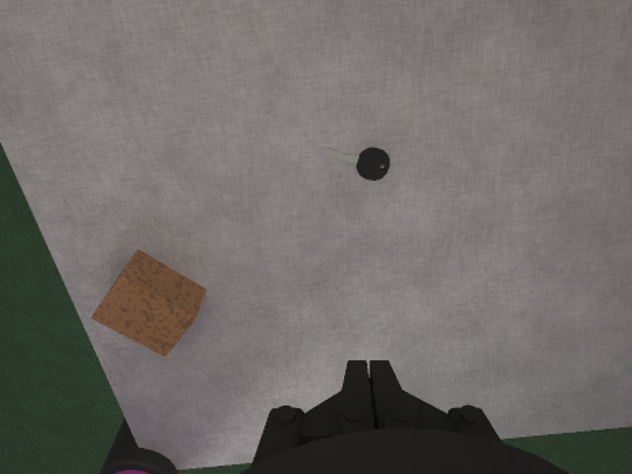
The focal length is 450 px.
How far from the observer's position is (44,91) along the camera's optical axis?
344 mm

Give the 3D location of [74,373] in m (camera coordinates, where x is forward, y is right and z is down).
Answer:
(1.643, -0.895, 0.505)

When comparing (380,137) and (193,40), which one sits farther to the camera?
(380,137)

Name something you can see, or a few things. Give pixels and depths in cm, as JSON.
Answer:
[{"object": "box", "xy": [151, 303], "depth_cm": 37.8}, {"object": "key", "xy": [365, 162], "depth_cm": 37.0}]

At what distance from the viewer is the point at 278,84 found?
34.5 centimetres

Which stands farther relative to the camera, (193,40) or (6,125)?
(6,125)

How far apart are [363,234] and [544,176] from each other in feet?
0.53

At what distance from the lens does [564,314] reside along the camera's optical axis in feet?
1.47

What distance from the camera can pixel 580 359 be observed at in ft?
1.56

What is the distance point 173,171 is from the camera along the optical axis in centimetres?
37.5

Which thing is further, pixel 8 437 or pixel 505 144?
pixel 8 437

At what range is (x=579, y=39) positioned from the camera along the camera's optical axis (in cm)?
33.4

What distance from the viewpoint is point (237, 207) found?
0.39 meters

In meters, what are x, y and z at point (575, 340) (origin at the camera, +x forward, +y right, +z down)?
(0.463, 0.269, 0.107)

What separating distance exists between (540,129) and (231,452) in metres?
0.48

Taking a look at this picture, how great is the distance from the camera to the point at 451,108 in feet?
1.17

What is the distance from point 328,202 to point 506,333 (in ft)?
0.77

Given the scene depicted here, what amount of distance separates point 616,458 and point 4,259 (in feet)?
8.15
